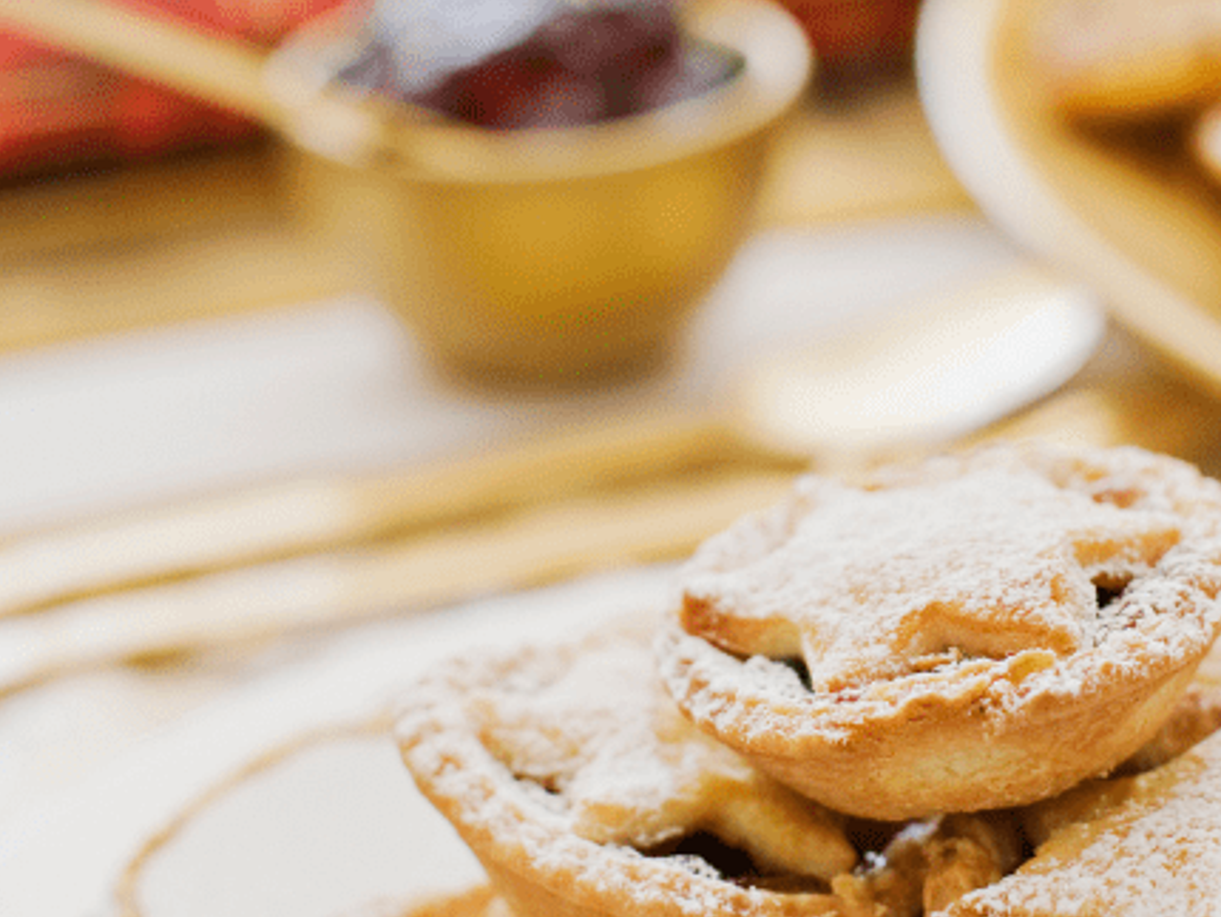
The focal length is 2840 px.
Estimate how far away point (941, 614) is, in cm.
29.1
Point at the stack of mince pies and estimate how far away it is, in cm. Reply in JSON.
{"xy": [989, 841], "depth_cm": 29.8}
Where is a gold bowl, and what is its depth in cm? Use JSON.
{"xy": [552, 208], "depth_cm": 47.5}
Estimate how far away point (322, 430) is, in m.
0.499
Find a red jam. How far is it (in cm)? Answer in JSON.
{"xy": [529, 49], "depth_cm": 48.6}
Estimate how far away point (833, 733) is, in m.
0.283
